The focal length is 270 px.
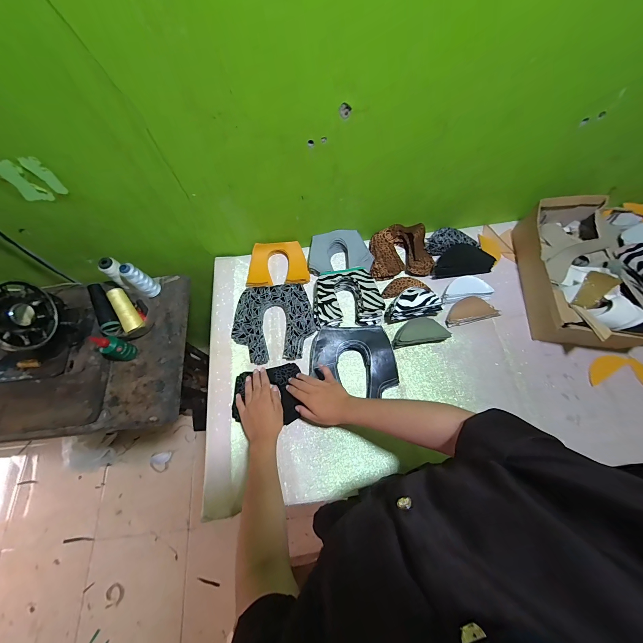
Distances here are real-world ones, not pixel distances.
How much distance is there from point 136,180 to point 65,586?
5.145 ft

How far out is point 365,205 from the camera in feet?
2.10

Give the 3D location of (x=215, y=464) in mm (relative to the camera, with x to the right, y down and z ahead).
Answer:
(-217, 292, 554)

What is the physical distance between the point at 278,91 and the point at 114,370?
2.222 feet

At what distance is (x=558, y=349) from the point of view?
1.992 feet

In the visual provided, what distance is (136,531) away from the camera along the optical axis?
1.14 m

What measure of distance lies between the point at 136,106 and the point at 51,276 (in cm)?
60.0

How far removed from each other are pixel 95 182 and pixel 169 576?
140.1cm

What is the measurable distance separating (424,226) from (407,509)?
646 mm

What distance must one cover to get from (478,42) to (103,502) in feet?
6.12

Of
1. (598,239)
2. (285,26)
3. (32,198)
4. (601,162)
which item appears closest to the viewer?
(285,26)

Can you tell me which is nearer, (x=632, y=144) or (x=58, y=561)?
(x=632, y=144)

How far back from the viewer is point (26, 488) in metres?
1.26

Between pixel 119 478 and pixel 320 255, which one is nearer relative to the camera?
pixel 320 255

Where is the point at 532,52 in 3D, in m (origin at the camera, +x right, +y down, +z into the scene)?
(0.309, -0.394, 0.396)

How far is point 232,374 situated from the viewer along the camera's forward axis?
2.087 feet

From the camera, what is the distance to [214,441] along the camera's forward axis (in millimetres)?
572

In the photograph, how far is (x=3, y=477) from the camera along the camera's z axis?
1270mm

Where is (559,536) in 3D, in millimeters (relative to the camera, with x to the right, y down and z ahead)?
(167, 151, 190)

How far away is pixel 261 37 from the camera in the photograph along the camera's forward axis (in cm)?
34.9

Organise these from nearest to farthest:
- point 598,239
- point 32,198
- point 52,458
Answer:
point 32,198
point 598,239
point 52,458

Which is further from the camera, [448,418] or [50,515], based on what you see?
[50,515]

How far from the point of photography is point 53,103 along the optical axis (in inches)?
15.84
